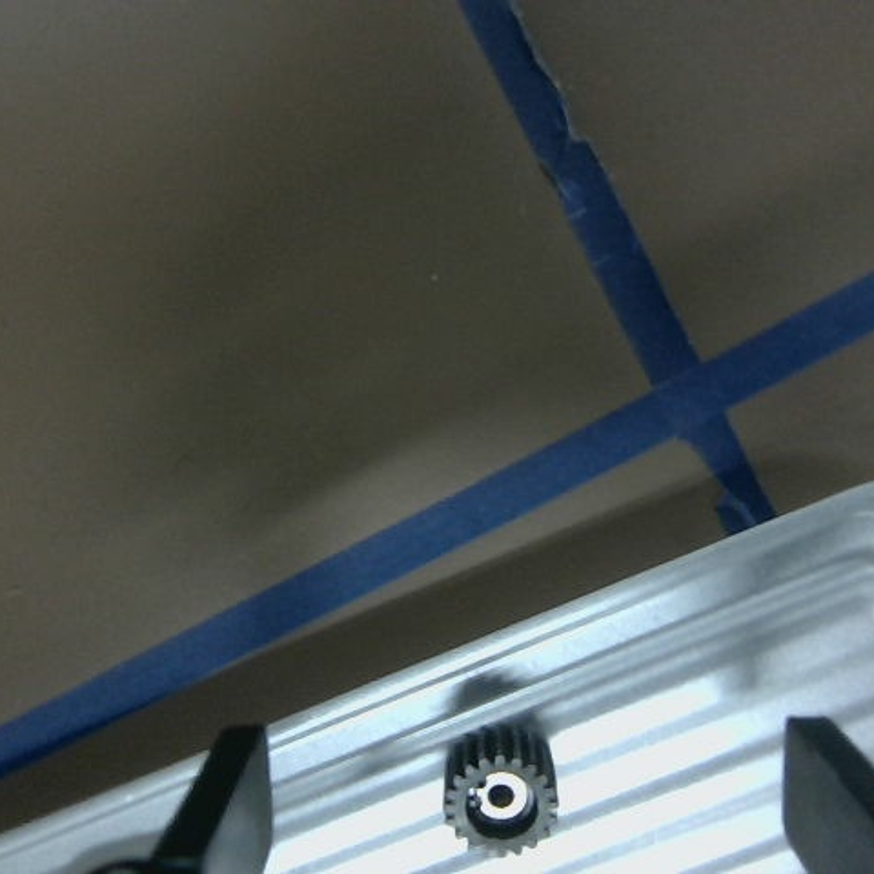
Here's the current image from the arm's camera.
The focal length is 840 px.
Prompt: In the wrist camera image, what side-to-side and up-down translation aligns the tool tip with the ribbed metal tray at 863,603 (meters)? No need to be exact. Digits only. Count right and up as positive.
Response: +0.07, +0.03

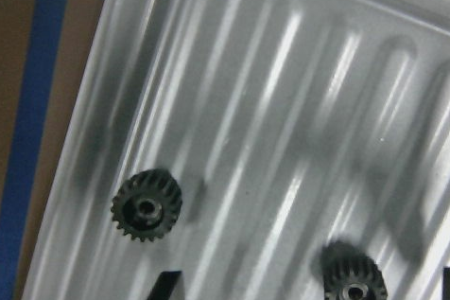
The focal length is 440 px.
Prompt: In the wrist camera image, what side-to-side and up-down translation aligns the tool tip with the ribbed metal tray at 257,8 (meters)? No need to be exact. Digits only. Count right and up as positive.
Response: -0.02, +0.10

